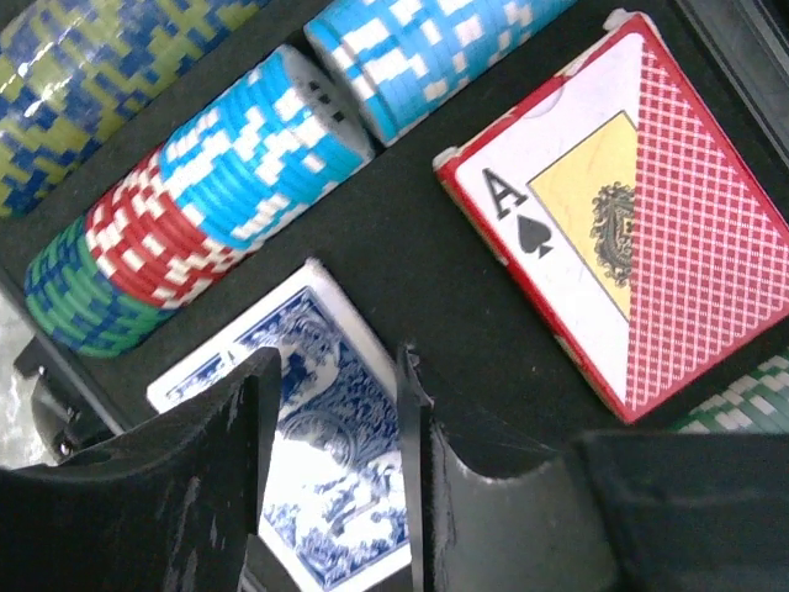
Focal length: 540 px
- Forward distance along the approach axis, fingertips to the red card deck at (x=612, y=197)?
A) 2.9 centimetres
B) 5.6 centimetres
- A) 2.9 centimetres
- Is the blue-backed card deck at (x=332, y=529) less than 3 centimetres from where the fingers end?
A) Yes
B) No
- B) No
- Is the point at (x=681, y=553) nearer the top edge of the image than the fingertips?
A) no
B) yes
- A) no
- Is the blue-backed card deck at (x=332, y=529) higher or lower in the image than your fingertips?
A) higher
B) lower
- B) lower
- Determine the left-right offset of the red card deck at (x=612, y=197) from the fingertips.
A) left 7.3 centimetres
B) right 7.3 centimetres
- B) right 7.3 centimetres
